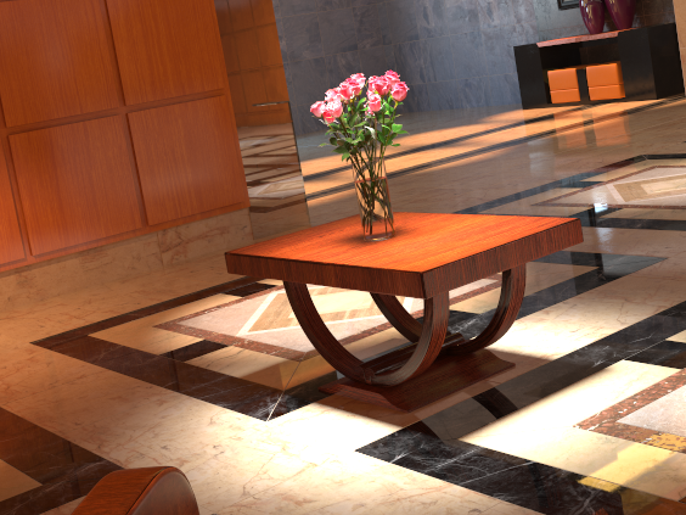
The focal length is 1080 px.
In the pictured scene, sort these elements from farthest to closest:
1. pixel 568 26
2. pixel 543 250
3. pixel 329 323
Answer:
pixel 568 26 > pixel 329 323 > pixel 543 250

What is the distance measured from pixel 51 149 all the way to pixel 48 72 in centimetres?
48

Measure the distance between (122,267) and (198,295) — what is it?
1156 millimetres

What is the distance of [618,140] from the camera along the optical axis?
9623 mm

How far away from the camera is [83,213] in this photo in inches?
269

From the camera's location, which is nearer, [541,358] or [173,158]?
[541,358]

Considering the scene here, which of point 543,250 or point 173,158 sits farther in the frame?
point 173,158

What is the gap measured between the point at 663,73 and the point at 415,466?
1056cm

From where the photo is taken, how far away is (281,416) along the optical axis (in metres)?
3.84

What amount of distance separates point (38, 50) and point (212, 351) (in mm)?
2735

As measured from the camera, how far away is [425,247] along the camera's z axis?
3589 millimetres

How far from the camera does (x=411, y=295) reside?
10.8 feet

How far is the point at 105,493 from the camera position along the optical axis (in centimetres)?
175

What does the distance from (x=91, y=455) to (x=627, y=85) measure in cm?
1051

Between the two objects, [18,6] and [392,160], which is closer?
[18,6]

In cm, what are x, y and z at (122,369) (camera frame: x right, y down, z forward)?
(-97, 49, 482)

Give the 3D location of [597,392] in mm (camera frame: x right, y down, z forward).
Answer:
(825, 434, 3537)

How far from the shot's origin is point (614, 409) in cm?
337

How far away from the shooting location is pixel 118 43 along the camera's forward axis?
6.89 metres

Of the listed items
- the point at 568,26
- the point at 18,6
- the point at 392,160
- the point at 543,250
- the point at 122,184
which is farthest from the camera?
the point at 568,26

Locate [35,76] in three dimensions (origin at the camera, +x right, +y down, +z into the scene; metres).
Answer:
(-1.90, -1.12, 6.58)

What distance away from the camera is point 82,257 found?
6.90m

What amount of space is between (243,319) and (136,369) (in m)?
0.73
